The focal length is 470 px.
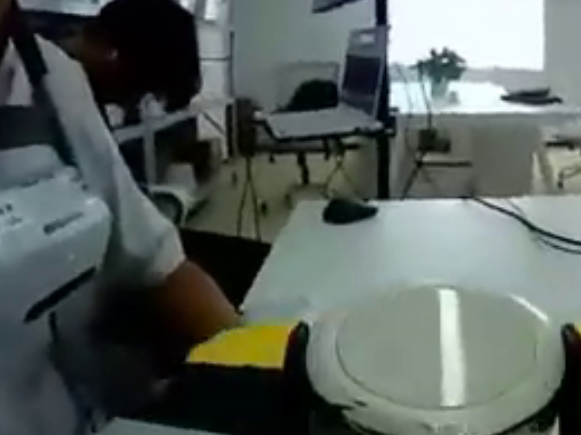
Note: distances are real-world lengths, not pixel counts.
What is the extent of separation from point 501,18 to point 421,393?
521.4 centimetres

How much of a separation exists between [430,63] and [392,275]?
9.656ft

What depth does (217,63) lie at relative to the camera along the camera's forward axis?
145.85 inches

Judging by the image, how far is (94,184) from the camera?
468 millimetres

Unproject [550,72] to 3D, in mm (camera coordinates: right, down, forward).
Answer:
(2789, -1531, 4351)

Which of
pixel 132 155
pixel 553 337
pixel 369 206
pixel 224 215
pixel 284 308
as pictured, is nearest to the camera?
pixel 553 337

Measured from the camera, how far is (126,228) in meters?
0.492

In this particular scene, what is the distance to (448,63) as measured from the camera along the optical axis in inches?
121.56

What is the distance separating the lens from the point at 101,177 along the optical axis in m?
0.478

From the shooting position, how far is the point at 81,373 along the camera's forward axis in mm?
445

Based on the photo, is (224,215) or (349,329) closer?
(349,329)

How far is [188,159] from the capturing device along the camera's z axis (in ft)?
11.850

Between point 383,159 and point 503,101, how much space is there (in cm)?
170.6

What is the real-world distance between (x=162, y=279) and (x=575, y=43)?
527.8 centimetres

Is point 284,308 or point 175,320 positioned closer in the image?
point 175,320

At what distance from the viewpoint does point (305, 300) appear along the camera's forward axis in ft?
1.908

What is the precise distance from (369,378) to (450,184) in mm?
3151

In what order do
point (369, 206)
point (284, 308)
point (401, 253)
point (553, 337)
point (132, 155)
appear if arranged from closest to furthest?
point (553, 337)
point (284, 308)
point (401, 253)
point (369, 206)
point (132, 155)

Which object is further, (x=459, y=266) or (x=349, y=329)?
(x=459, y=266)

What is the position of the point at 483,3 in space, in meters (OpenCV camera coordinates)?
(2.004, -2.274, 4.322)

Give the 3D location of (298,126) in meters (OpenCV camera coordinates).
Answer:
(0.019, -0.240, 1.232)

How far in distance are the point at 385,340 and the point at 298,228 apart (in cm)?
72.0

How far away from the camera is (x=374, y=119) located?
3.797 ft
